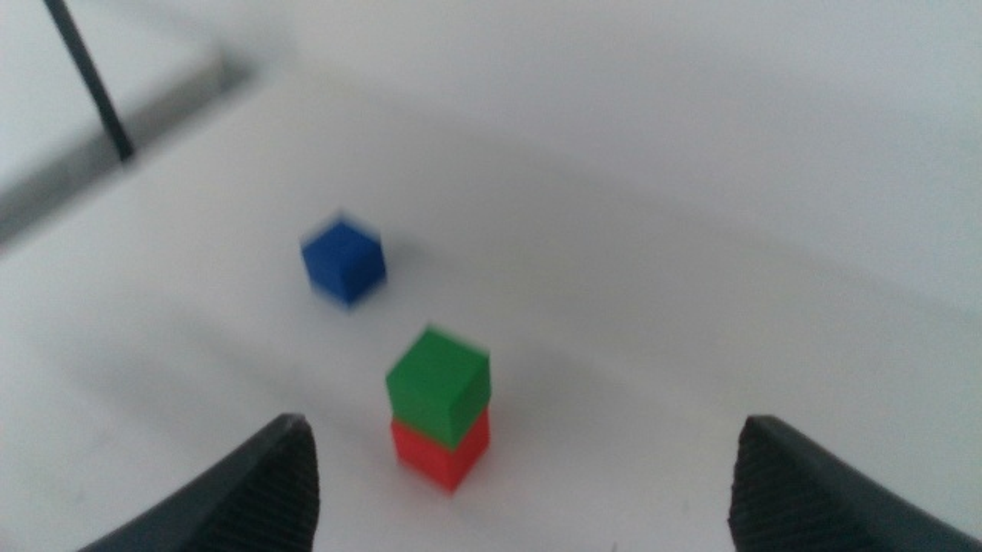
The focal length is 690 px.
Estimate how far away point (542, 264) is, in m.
0.66
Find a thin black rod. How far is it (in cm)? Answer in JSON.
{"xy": [114, 129], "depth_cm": 76.9}
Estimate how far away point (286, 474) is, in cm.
10.1
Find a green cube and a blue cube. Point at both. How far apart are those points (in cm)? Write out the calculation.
Green cube: at (438, 381), depth ≈ 44.2 cm
Blue cube: at (342, 252), depth ≈ 60.0 cm
Offset across the image ≈ 12.9 cm
Depth offset = 60.0 − 44.2 = 15.8 cm
Total distance = √(offset across the image² + depth offset²) = √(12.9² + 15.8²) = 20.4 cm
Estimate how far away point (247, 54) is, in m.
0.94
